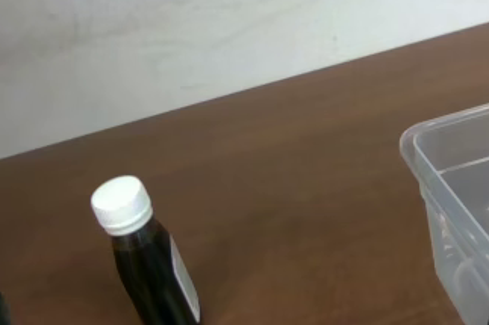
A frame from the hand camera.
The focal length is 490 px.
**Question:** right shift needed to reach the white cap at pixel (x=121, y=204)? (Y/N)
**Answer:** N

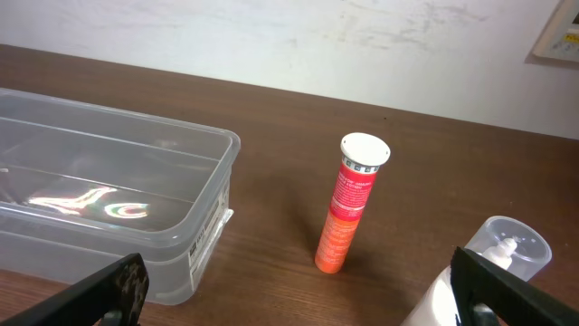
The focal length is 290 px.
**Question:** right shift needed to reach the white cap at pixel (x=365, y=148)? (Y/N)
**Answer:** Y

